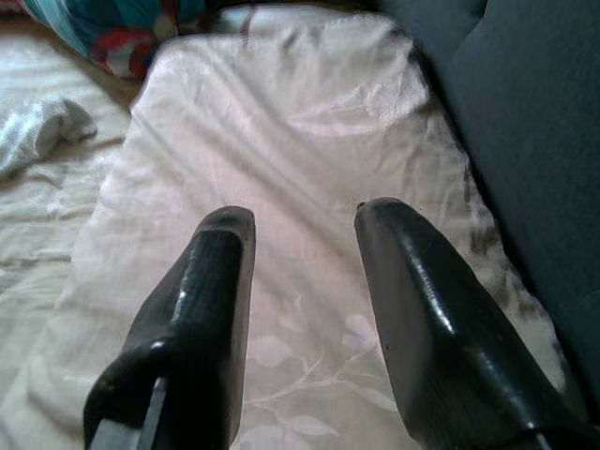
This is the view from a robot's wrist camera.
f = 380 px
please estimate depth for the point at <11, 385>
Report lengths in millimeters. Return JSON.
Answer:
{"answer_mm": 216}
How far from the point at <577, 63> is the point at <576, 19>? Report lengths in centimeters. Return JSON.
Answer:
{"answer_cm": 2.3}
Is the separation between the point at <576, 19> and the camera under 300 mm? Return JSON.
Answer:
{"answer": true}
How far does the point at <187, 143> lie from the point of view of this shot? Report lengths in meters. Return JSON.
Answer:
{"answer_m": 0.324}
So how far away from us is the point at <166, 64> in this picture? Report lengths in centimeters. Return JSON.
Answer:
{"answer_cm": 42.3}
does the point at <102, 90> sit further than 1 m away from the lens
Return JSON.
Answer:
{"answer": false}
